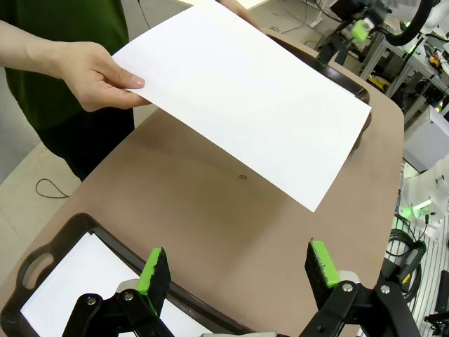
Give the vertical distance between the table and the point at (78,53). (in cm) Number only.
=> 24.4
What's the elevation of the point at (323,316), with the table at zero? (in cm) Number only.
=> 33.3
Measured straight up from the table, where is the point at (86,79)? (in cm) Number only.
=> 22.6
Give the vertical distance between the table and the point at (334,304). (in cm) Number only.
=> 32.9
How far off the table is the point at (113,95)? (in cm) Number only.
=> 21.3
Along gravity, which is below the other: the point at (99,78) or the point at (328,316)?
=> point at (99,78)
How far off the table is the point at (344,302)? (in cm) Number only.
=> 33.1
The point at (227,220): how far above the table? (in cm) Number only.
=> 0.0
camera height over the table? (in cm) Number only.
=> 42.2
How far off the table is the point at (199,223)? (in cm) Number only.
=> 0.0
